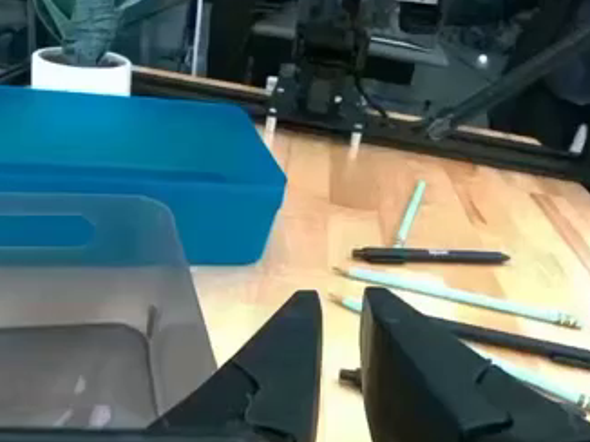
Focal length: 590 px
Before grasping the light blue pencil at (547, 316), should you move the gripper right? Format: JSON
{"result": true}
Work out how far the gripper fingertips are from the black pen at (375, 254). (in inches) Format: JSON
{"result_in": 14.5}
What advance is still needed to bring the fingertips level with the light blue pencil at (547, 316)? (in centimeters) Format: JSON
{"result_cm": 28.8}
